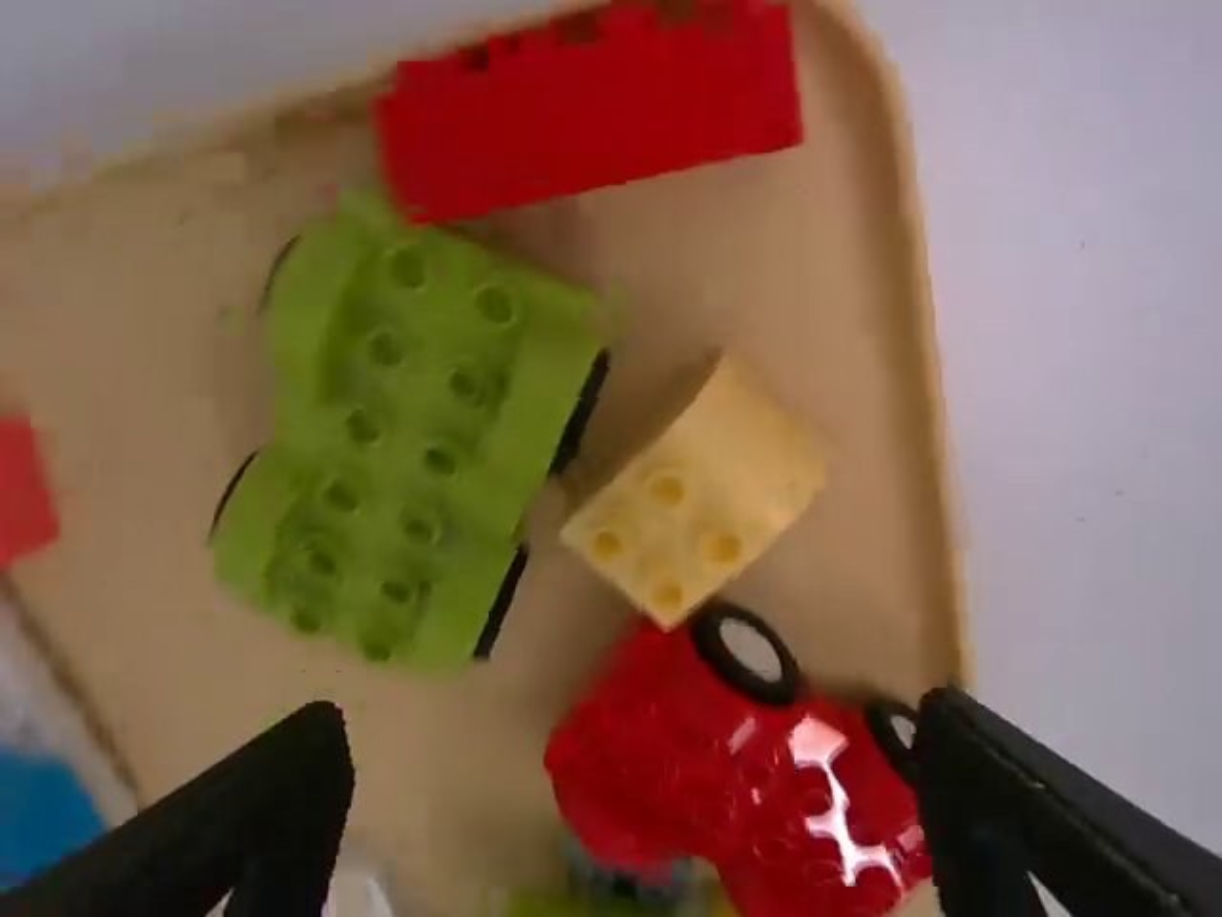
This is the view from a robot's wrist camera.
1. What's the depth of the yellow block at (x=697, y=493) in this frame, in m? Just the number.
0.142
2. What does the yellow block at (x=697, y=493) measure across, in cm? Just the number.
3.2
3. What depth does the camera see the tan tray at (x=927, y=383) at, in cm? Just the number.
15.0
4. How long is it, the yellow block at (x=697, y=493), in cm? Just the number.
4.9
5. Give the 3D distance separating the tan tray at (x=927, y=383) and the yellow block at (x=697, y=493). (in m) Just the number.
0.053
